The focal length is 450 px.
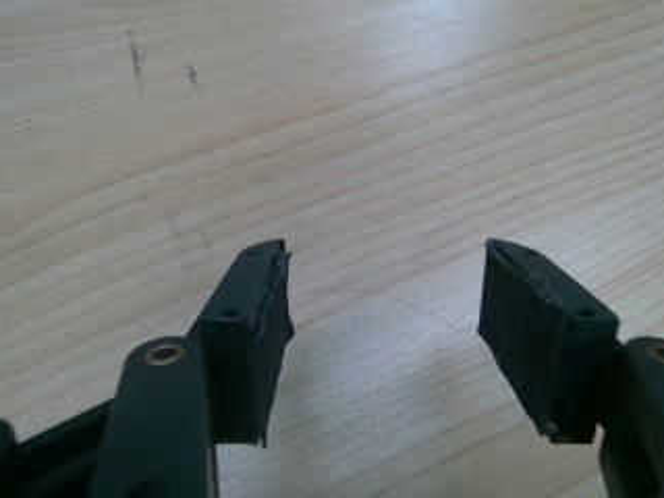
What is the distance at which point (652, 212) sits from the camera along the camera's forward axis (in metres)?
0.15

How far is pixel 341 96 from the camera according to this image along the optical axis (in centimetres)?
17.5

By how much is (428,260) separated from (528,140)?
0.06 m

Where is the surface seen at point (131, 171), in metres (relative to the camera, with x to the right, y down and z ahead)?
(-0.071, -0.028, 0.160)

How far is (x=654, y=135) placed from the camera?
16.3 centimetres

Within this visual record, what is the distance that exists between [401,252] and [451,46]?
0.332 feet

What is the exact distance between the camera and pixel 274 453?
4.56 inches

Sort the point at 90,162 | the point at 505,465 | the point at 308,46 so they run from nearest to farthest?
1. the point at 505,465
2. the point at 90,162
3. the point at 308,46

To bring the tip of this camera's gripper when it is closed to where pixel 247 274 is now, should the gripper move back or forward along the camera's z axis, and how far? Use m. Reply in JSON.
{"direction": "back", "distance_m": 0.028}

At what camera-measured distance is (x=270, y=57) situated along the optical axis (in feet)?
0.61

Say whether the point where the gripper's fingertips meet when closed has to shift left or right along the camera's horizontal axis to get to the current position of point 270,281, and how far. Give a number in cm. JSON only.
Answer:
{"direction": "left", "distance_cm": 2.3}

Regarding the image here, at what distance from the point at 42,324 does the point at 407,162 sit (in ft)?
0.42

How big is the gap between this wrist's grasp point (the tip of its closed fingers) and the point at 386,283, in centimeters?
2.5

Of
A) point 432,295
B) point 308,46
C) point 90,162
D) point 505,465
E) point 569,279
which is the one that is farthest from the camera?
point 308,46

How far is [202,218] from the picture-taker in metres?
0.15

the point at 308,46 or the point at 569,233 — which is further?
the point at 308,46

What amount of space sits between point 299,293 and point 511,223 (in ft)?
0.24

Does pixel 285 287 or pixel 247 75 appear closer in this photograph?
pixel 285 287

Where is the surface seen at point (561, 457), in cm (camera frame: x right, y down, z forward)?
(5.8, 5.3, 11.3)

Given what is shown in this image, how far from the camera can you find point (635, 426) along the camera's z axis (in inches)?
2.36

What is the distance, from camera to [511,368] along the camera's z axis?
8.8cm

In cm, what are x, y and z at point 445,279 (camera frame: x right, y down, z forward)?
(3.5, 0.9, 13.8)

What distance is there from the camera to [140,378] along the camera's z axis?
0.205 ft

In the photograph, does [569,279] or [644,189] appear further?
[644,189]

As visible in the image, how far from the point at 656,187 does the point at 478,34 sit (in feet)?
0.31

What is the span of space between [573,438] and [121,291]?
0.12m

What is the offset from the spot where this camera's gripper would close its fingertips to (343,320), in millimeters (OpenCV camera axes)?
(-8, 13, 19)
